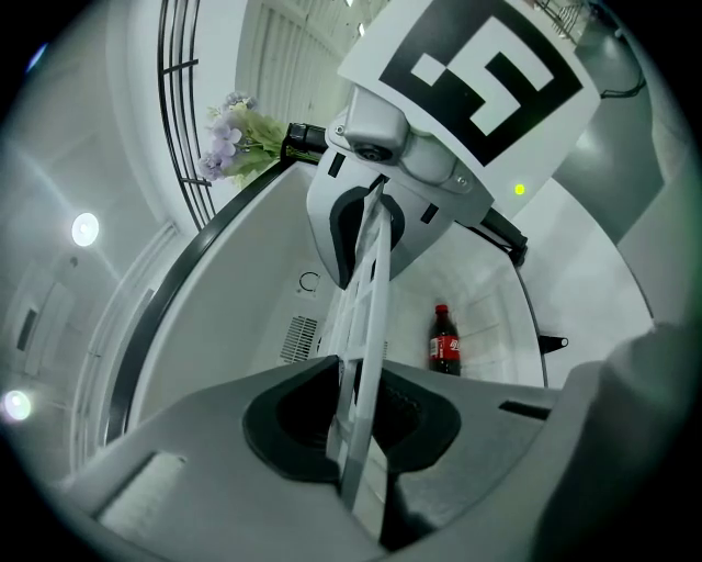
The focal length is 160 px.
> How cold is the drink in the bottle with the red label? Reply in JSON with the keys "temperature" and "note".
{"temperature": null, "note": "The photo can't show how cold the drink is."}
> Depth to pixel <436, 299>, please.
~387mm
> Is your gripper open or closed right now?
My gripper looks closed, with its fingers together.
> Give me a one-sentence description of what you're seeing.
A fisheye view past my gripper shows a white container with a dark bottle with a red label in it, purple flowers off to one side, and a black-and-white square marker near the top.
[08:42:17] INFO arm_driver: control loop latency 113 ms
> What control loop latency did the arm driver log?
The arm driver logged a control loop latency of 113 ms.
> Pixel <341, 258> is how far from the camera?
~133mm
> Which one is more distant from the lens: pixel <442, 170> or the cola bottle at <441, 341>?
the cola bottle at <441, 341>
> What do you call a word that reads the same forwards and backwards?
A palindrome
